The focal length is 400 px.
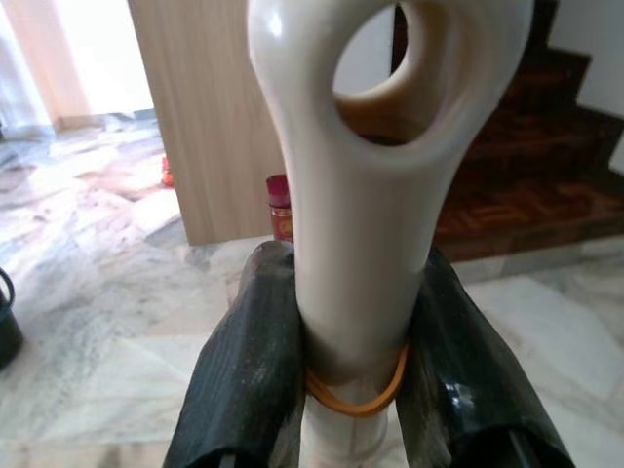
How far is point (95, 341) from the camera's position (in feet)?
3.643

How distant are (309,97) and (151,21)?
4.173 feet

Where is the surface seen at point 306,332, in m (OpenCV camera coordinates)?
(-0.002, 0.017, 0.068)

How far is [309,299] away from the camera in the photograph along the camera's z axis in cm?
6.3

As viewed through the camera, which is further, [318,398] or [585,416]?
[585,416]

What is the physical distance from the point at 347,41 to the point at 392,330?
0.156 ft

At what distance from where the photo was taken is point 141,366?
3.388 ft

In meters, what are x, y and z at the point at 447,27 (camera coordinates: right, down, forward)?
(0.022, -0.034, 0.065)

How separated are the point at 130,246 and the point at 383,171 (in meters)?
1.629

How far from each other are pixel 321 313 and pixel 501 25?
5.4 centimetres

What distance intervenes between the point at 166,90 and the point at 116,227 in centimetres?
71.4

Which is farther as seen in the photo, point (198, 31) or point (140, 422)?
point (198, 31)

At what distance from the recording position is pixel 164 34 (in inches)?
44.40

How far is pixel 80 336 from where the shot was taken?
1128 millimetres

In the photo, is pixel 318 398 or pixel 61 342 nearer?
pixel 318 398

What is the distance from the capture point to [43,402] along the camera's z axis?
0.960 m

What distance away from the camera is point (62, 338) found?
112.8cm

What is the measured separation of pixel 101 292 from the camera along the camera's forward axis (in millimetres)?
1291

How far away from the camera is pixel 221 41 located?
45.71 inches

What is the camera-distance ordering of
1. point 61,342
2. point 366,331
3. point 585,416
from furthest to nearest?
1. point 61,342
2. point 585,416
3. point 366,331

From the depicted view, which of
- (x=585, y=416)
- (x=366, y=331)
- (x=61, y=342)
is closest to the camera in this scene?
(x=366, y=331)

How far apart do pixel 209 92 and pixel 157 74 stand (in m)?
0.154

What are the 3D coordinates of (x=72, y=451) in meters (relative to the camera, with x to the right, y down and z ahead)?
(-0.528, 0.478, 0.862)
